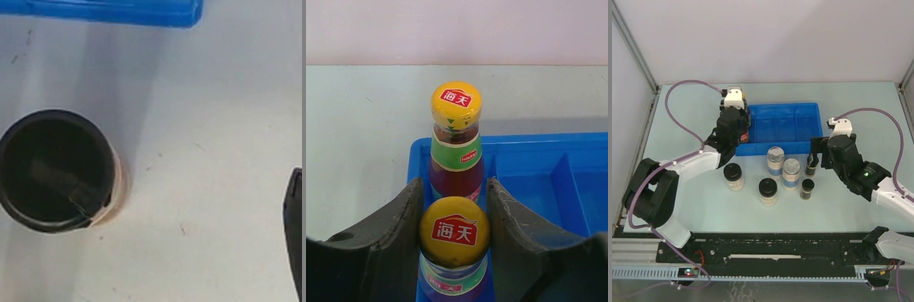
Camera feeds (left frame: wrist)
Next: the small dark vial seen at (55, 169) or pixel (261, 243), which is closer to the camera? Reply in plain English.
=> Of the small dark vial seen at (55, 169) and pixel (261, 243), the camera is closer to the small dark vial seen at (55, 169).
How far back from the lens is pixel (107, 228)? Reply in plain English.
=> In camera coordinates, pixel (107, 228) has a depth of 31.1 centimeters.
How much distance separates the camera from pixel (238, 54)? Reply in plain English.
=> Along the camera's viewing axis, pixel (238, 54) is 31.9 centimeters out.
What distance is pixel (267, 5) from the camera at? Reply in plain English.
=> The camera is separated from pixel (267, 5) by 32.1 centimeters.
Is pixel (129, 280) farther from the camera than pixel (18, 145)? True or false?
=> True
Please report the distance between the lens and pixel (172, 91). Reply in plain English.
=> The camera sees pixel (172, 91) at a depth of 31.7 centimeters.
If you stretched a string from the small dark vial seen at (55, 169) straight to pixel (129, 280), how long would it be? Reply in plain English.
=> The 3D distance between the small dark vial seen at (55, 169) and pixel (129, 280) comes to 11.5 centimeters.
